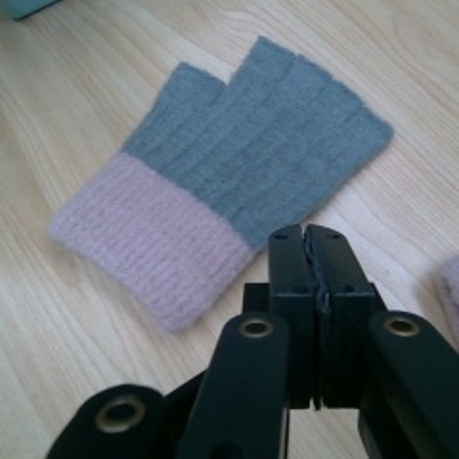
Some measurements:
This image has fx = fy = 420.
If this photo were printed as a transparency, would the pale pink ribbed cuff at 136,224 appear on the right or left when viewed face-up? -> left
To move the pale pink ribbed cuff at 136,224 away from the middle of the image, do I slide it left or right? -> left
